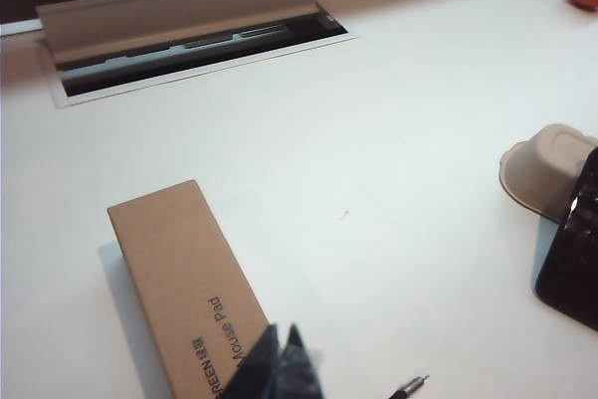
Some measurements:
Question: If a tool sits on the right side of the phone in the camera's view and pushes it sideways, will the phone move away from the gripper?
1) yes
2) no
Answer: 2) no

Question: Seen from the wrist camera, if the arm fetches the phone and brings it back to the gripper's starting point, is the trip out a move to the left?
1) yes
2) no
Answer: 2) no

